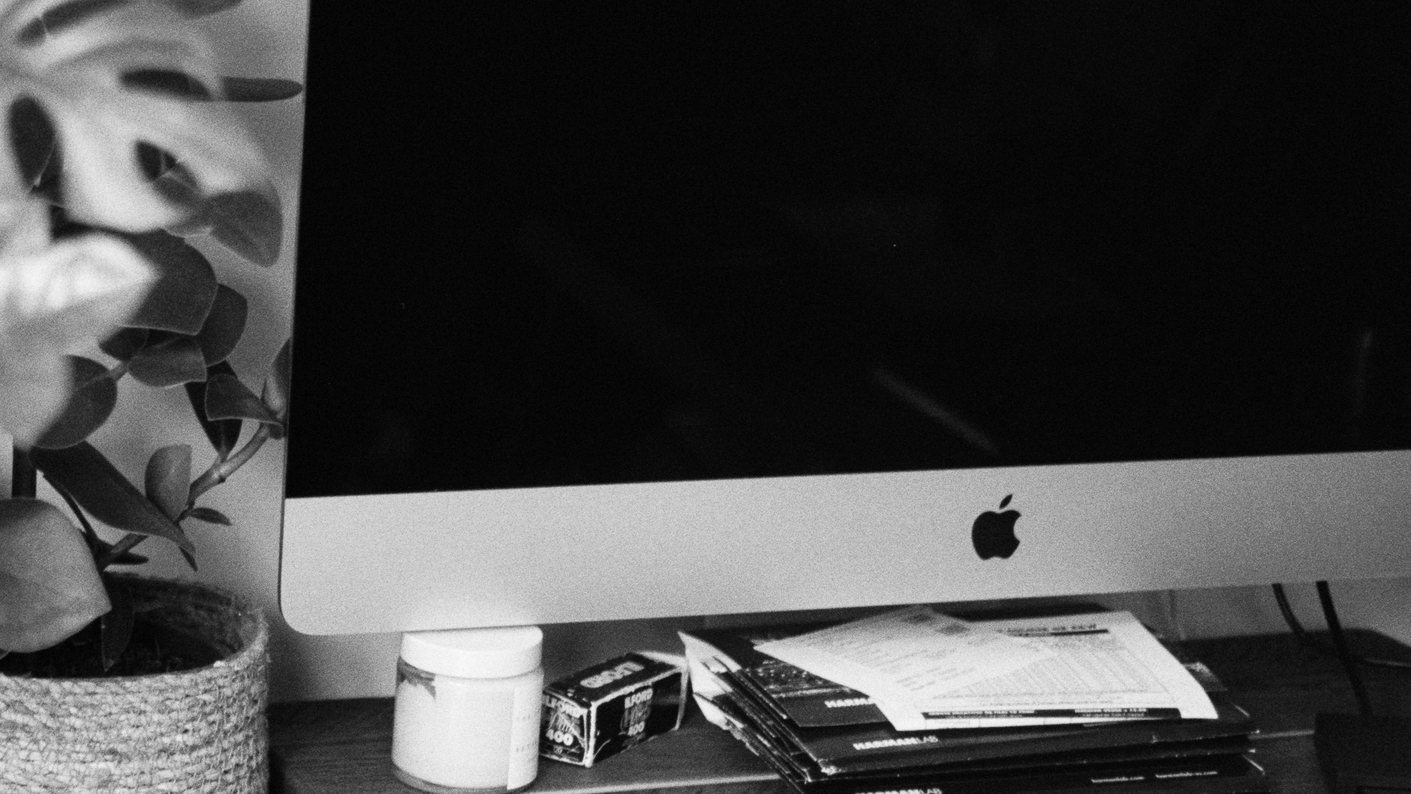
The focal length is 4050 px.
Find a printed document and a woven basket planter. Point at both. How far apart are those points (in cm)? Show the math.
Printed document: pixel (998, 669), depth ≈ 167.3 cm
Woven basket planter: pixel (61, 783), depth ≈ 153.4 cm
Difference in the image plane ≈ 38.5 cm
Depth difference = 167.3 − 153.4 = 13.9 cm
Straight-line distance = √(difference in the image plane² + depth difference²) = √(38.5² + 13.9²) = 40.9 cm
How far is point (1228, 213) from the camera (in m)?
1.68
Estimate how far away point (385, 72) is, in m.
1.56
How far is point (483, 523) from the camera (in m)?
1.61
